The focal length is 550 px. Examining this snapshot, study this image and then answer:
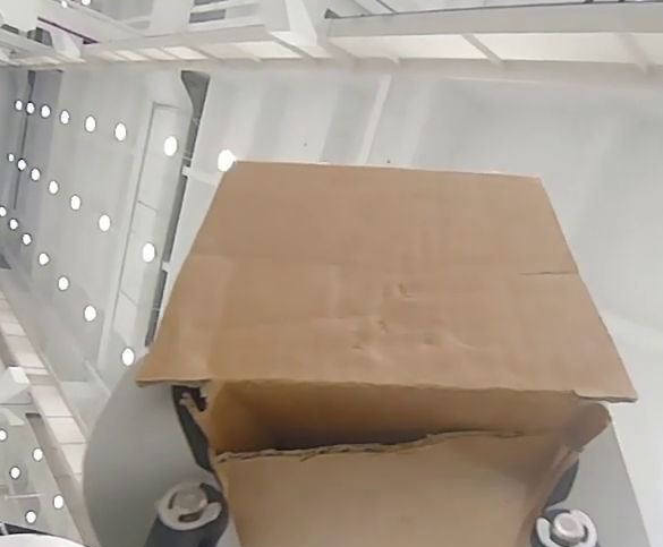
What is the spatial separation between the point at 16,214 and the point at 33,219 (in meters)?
0.30

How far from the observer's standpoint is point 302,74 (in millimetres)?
7137

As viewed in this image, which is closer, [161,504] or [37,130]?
[161,504]

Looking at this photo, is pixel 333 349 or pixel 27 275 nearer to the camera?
pixel 333 349

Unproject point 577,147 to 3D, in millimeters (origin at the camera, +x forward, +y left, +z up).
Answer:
(5186, -2287, 1174)

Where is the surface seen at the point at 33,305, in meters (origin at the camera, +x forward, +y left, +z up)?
(8.377, 4.400, -0.473)

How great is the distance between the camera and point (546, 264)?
4.58 inches

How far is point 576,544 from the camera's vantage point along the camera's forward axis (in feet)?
0.25

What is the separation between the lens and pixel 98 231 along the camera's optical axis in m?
8.34

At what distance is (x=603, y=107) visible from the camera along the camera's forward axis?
5043 millimetres

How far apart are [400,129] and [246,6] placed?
7.761 feet

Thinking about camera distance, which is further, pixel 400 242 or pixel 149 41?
pixel 149 41

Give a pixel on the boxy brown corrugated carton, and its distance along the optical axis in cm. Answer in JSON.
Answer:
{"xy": [383, 290], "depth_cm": 11.0}

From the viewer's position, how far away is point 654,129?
4.72 metres

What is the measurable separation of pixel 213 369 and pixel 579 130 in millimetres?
5764

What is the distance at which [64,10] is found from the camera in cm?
744.6

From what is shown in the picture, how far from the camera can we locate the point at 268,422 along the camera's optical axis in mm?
102
